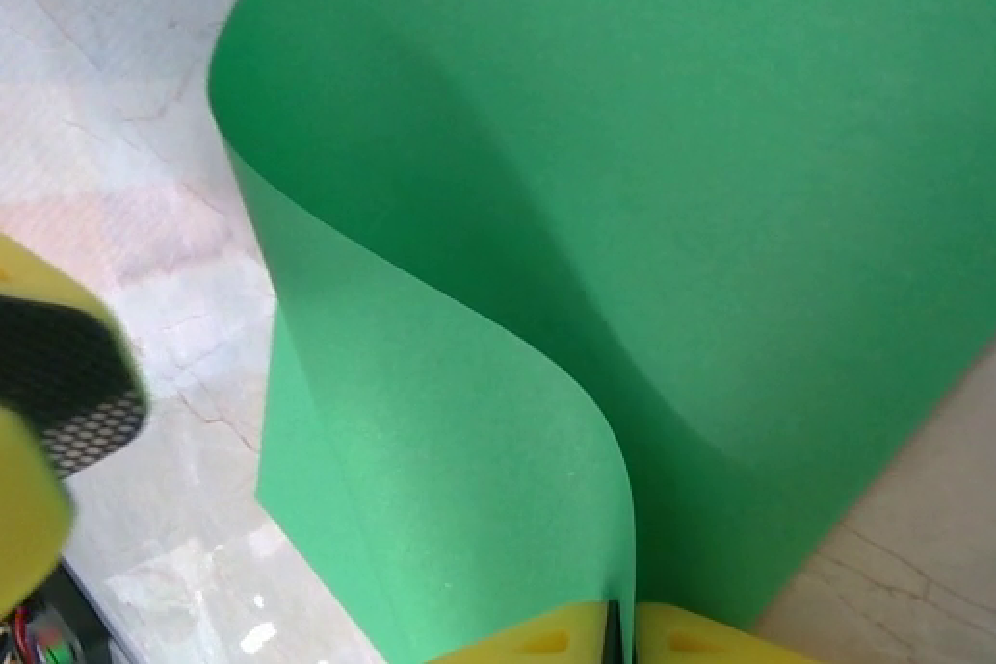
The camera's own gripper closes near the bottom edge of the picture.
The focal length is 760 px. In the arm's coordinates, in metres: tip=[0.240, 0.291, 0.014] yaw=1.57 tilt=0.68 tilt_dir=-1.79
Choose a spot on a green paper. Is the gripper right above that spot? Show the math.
Green paper: pixel (700, 174)
Spot straight below the gripper: (642, 620)
Offset right in the image ≈ 0.009 m
Offset up in the image ≈ 0.056 m
Image right, in the arm's axes = (cos(yaw), sin(yaw)) = (cos(1.57), sin(1.57)) = (0.001, 1.000)
Image up, in the arm's axes = (-sin(yaw), cos(yaw)) = (-1.000, 0.001)
Move = offset right × image right + offset up × image up = 0.009 × (0.001, 1.000) + 0.056 × (-1.000, 0.001) = (-0.056, 0.009) m
Goal = tip + move = (0.240, 0.291) + (-0.056, 0.009) = (0.184, 0.300) m
Length of the move = √((-0.056)² + 0.009²) = 0.057 m
Lined up (within 0.02 m)? 0.057 ≥ 0.02, so no
